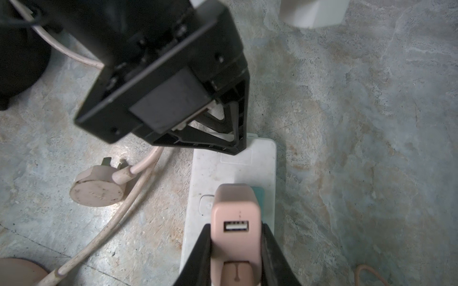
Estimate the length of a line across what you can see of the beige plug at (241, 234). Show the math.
Physical span: about 2.4 cm
Edges: (210, 234), (260, 234)
Span in pixels = 260 - 210 = 50 px
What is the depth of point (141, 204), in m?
0.161
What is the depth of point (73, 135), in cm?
16.5
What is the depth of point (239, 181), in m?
0.144
